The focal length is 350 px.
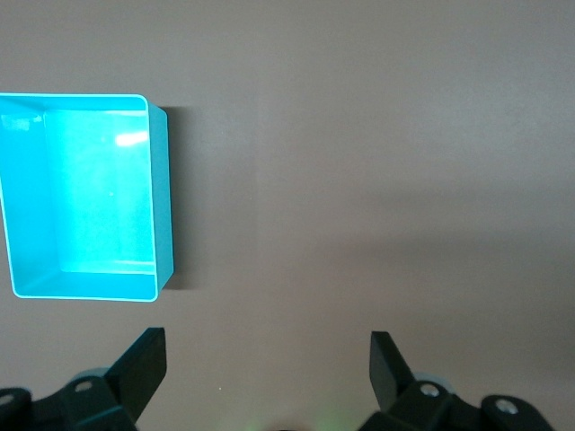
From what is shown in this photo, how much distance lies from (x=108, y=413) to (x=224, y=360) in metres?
0.650

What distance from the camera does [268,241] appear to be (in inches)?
25.28

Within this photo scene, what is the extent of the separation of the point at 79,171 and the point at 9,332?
1.196 ft

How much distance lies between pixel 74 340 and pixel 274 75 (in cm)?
64.1

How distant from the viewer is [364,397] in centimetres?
69.6

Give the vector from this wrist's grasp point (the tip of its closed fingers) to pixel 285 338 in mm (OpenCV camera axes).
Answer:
(0, 169, 512)

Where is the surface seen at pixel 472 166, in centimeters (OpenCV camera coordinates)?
(31.9, -9.3, 60.8)

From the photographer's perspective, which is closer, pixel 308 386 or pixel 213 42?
pixel 213 42

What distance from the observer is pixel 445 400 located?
0.331 feet

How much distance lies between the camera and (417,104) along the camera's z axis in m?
0.592

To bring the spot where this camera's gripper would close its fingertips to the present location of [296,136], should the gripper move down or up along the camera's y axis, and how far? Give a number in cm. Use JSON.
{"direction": "up", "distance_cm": 20.7}

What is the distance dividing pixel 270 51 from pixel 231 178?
0.224m

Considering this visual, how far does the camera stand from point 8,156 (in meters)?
0.549

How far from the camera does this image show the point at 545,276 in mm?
640

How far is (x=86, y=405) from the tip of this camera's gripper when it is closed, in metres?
0.083

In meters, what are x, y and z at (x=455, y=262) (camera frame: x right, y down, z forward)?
(0.304, 0.080, 0.640)

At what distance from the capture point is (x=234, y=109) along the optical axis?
601mm

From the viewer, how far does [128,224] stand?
25.38 inches

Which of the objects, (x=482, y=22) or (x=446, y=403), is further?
(x=482, y=22)

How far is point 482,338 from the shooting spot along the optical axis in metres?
0.666

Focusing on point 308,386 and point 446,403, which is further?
point 308,386

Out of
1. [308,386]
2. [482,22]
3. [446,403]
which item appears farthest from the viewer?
[308,386]

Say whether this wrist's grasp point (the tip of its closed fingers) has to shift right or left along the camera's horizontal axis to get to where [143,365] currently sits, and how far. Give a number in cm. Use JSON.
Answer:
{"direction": "left", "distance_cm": 4.4}

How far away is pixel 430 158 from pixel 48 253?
71.3 cm

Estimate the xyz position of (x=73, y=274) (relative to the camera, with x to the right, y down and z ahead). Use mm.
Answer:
(-411, 104, 654)

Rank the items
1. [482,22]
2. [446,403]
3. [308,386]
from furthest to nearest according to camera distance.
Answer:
[308,386]
[482,22]
[446,403]

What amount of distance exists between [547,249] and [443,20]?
44.5 centimetres
